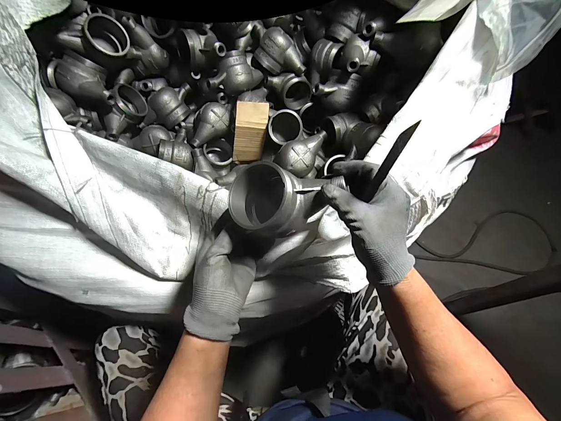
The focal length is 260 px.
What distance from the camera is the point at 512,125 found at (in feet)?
4.336

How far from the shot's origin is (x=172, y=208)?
1.358 ft

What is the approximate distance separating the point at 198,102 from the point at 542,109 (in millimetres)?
1480

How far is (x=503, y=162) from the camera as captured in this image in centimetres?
146.2

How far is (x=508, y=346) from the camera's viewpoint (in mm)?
1022

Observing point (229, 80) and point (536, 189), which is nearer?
point (229, 80)

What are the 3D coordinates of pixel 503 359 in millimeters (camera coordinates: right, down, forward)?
(889, 596, 1028)

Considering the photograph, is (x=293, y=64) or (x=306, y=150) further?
(x=293, y=64)

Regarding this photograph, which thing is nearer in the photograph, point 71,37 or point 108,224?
point 108,224

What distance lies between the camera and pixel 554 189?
1.271 metres

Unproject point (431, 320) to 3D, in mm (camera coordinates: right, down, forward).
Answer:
(158, 115, 269)

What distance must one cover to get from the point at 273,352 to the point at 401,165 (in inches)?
32.54

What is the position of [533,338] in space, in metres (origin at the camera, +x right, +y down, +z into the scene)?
(0.964, 0.490, 0.983)

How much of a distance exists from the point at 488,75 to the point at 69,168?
1.914 feet

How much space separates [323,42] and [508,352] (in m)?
1.312

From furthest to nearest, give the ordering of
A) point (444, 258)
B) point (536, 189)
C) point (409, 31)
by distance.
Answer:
point (536, 189), point (444, 258), point (409, 31)

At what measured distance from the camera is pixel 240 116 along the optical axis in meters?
0.582

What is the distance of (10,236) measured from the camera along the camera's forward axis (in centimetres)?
37.9

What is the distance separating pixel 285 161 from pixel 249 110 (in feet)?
0.483

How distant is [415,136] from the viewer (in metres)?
0.359

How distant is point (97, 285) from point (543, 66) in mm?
1719

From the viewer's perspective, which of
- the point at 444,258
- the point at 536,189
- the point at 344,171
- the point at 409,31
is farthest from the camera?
the point at 536,189

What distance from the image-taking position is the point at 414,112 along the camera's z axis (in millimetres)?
354
